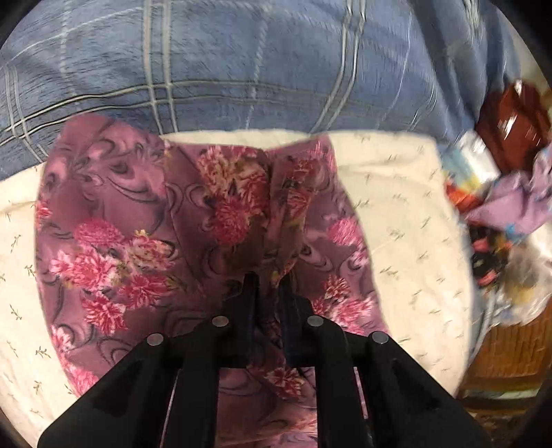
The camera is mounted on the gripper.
> camera to the blue checked blanket seen at (242, 62) longer than camera to the cream sheet seen at (407, 214)? (yes/no)
no
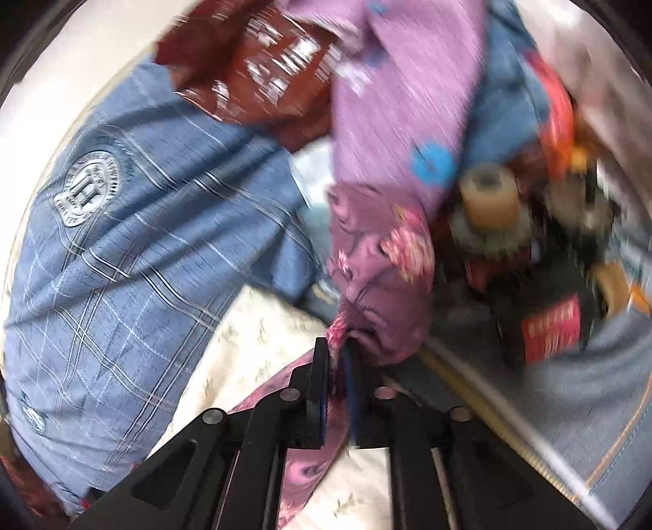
> camera to pixel (402, 282) longer than camera to the blue checked pillow seen at (122, 253)? (yes/no)
no
